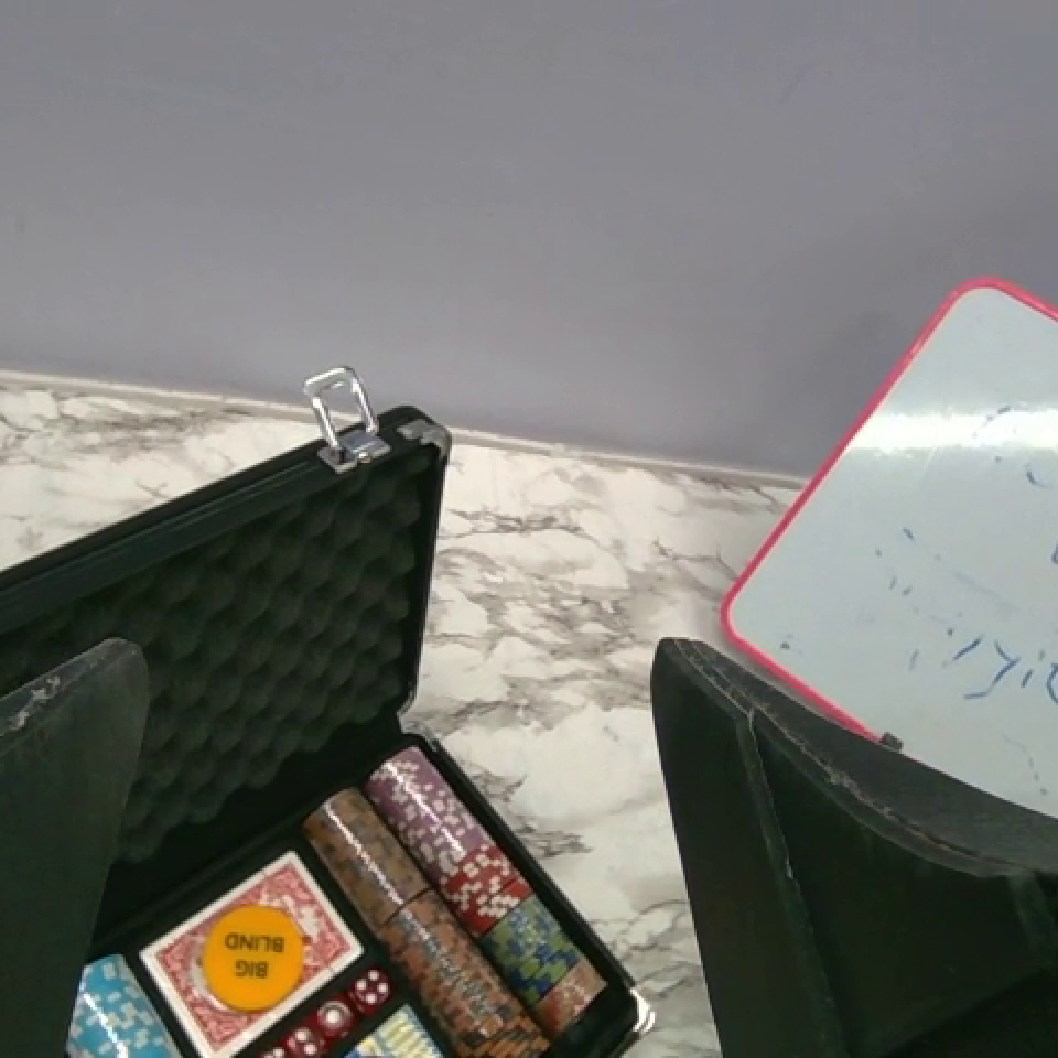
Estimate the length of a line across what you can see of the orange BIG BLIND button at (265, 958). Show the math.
True span ≈ 4.9 cm
Edge pixels: (201, 958), (303, 958)
Apparent span = 303 - 201 = 102 px
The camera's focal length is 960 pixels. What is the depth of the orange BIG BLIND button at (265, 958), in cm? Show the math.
Depth = focal length * true span / apparent span = 960 * 4.9 / 102 = 46.1 cm
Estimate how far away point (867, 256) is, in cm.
66.8
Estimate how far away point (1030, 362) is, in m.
0.619
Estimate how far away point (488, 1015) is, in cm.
46.2
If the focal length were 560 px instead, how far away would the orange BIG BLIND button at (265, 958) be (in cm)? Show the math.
Depth = focal length * true span / apparent span = 560 * 4.9 / 102 = 26.9 cm
